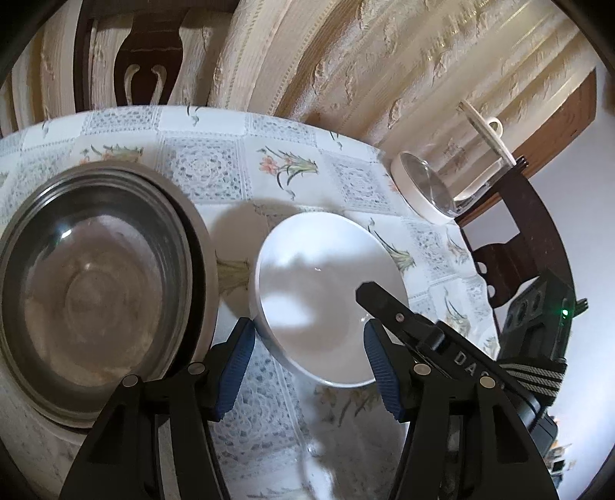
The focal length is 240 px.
camera range to pixel x=485, y=262 (mm): 465
can see the white bowl: yes
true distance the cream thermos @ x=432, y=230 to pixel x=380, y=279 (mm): not visible
